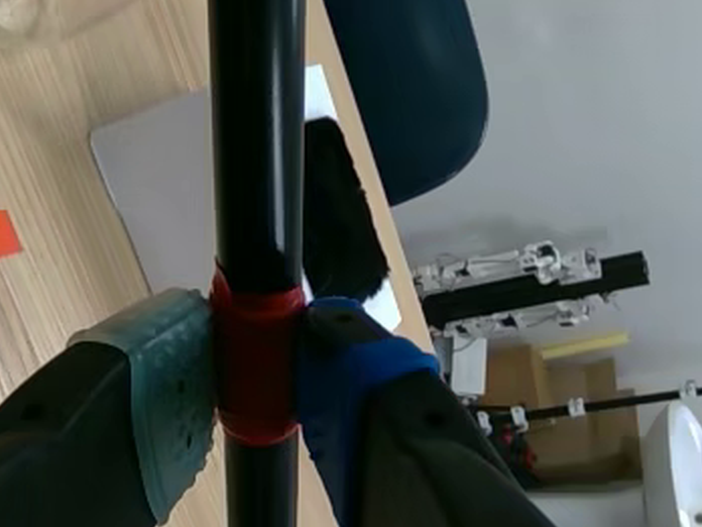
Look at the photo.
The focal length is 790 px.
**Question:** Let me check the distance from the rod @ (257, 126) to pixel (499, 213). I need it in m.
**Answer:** 1.86 metres

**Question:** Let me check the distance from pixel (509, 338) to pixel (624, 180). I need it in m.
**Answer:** 0.76 metres

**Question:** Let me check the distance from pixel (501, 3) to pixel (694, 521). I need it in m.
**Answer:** 1.53 metres

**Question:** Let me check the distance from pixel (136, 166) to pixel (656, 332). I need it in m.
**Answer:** 2.23 metres

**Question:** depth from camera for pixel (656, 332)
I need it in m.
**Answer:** 2.35 metres

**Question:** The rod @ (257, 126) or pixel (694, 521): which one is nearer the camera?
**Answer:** the rod @ (257, 126)

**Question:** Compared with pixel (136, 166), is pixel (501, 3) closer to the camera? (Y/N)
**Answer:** N

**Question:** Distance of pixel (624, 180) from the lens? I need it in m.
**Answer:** 1.80 metres

